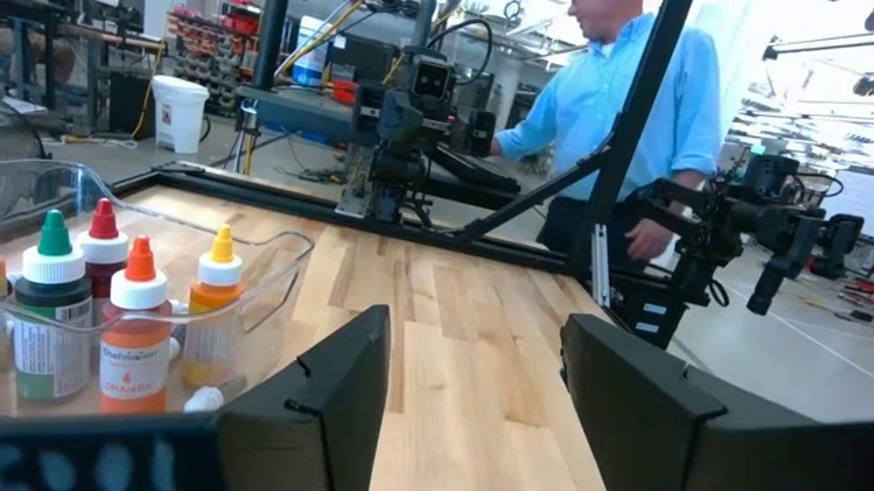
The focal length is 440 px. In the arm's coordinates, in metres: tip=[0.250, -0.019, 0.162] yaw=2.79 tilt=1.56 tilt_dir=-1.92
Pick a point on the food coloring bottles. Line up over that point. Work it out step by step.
Food coloring bottles: at (133, 358)
Spot straight below the gripper: below the picture
Error right in the picture ≈ -0.164 m
Error up in the picture ≈ 0.126 m
Picture right, in the arm's axes = (cos(yaw), sin(yaw)) = (cos(2.79), sin(2.79)) = (-0.939, 0.344)
Picture up, in the arm's axes = (-sin(yaw), cos(yaw)) = (-0.344, -0.939)
Move = error right * picture right + error up * picture up = -0.164 * (-0.939, 0.344) + 0.126 * (-0.344, -0.939) = (0.111, -0.175) m
New position = tip + move = (0.250, -0.019) + (0.111, -0.175) = (0.361, -0.194) m
Length of the move = sqrt(0.111^2 + (-0.175)^2) = 0.207 m
Lined up to begin with (within 0.02 m)? 0.207 >= 0.02, so no
